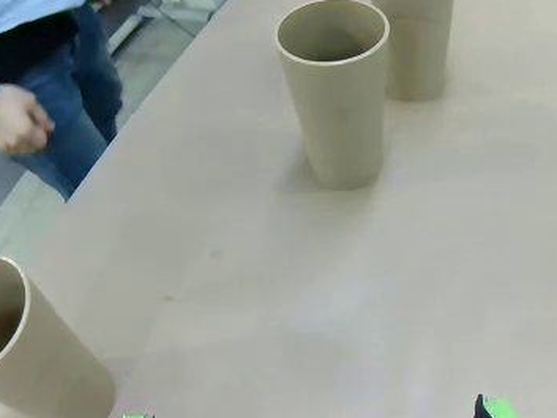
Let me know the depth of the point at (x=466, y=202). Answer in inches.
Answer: 19.7
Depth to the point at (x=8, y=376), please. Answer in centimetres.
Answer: 30.7
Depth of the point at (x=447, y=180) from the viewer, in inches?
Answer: 20.5
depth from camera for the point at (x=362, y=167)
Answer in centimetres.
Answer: 50.7
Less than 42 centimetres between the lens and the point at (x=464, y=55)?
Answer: No.
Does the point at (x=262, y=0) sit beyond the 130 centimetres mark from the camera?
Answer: No.
